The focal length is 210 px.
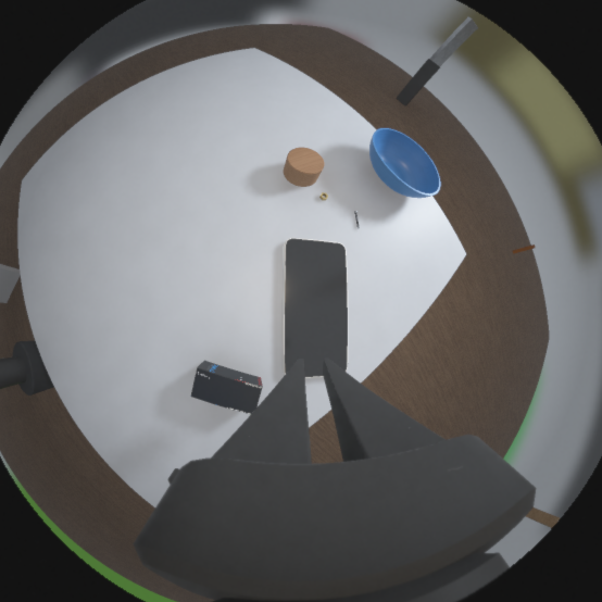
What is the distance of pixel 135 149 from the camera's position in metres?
0.19

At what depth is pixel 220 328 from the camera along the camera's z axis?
212 mm

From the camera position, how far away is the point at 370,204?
272mm

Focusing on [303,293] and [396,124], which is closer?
[303,293]

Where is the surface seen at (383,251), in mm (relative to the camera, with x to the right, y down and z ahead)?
(113, -68, 269)

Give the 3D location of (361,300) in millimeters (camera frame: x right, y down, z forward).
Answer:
(75, -1, 254)

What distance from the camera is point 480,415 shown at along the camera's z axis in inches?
54.64

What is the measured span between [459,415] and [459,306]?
0.97 metres

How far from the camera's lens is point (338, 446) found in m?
1.02

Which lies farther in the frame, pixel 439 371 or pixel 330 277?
pixel 439 371

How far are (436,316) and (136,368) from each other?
1.56 meters

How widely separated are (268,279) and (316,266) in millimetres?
55

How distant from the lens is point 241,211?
8.98 inches

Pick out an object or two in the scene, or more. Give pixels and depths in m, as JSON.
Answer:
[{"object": "phone", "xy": [314, 304], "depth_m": 0.230}, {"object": "box", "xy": [226, 387], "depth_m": 0.175}, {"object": "bowl", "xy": [403, 164], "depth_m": 0.292}, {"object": "cylinder", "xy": [303, 166], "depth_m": 0.219}]

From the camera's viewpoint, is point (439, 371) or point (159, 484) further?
point (439, 371)

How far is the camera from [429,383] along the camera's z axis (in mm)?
1208

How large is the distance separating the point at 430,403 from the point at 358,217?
5.051 feet

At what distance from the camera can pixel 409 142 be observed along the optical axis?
26.0 centimetres
